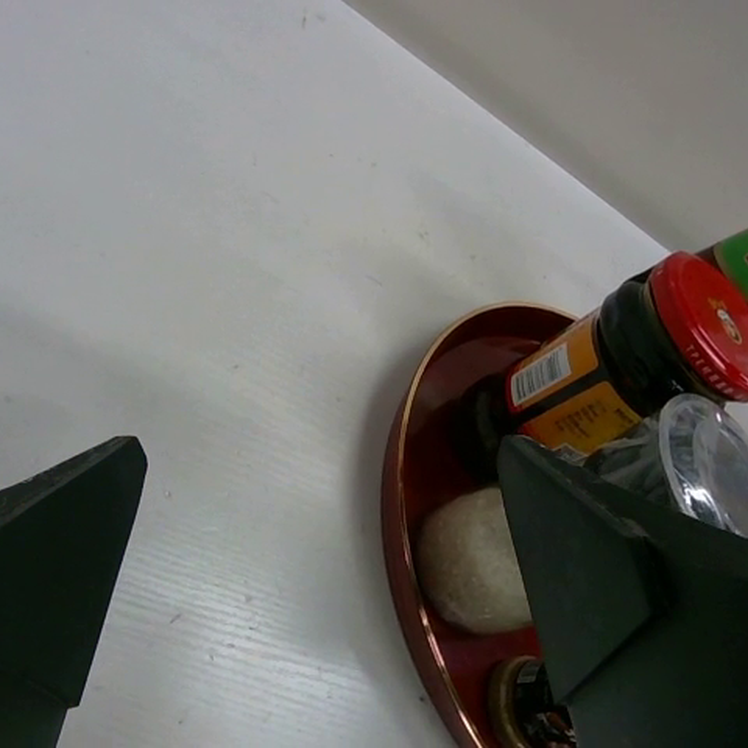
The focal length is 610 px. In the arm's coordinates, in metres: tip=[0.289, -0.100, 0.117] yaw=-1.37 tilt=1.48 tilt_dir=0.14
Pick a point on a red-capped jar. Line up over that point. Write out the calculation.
Red-capped jar: pixel (661, 335)
Where the gripper would land: (172, 560)
Gap right in the picture ≈ 0.132 m
Gap up in the picture ≈ 0.071 m
Picture right, in the arm's axes = (cos(yaw), sin(yaw)) = (cos(-1.37), sin(-1.37)) = (0.199, -0.980)
Picture up, in the arm's axes = (-sin(yaw), cos(yaw)) = (0.980, 0.199)
Move = gap right × picture right + gap up × picture up = 0.132 × (0.199, -0.980) + 0.071 × (0.980, 0.199) = (0.096, -0.115) m
Target = tip + move = (0.289, -0.100) + (0.096, -0.115) = (0.385, -0.215) m
Length of the move = √(0.096² + (-0.115)²) = 0.150 m
Lined up already (within 0.02 m)? 0.150 ≥ 0.02, so no
